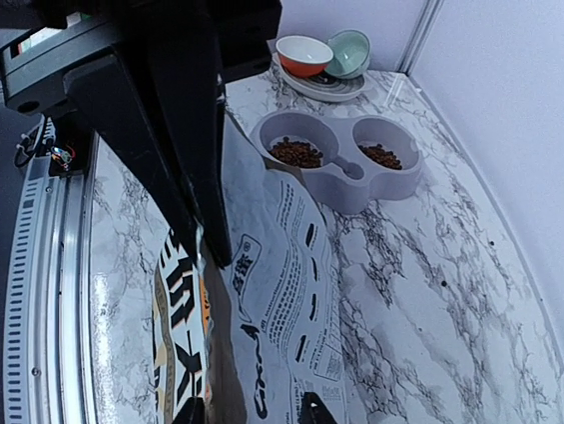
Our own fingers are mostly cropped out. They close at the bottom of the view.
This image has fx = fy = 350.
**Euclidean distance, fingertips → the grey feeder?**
The fingertips are 420 mm from the grey feeder.

